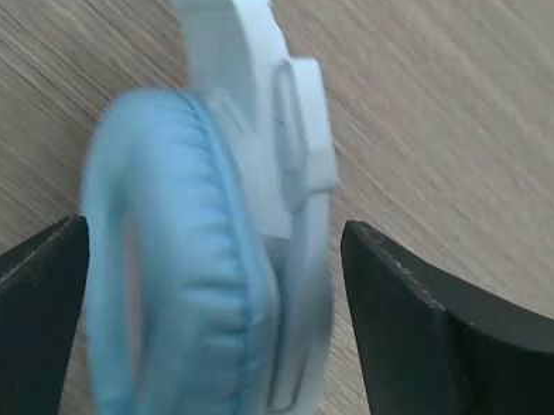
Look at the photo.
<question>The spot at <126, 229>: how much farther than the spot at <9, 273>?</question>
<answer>4.6 cm</answer>
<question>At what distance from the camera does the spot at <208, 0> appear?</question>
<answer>12.6 cm</answer>
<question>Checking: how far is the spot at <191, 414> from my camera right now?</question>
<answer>11.8 cm</answer>
